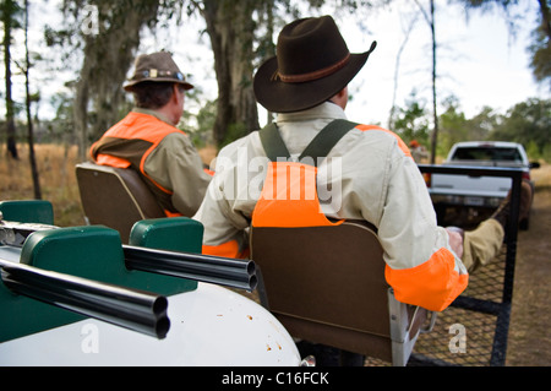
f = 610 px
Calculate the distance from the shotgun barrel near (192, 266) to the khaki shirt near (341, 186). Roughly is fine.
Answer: 0.6m
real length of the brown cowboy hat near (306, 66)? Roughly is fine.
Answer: 0.4m
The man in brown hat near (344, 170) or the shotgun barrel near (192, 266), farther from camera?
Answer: the man in brown hat
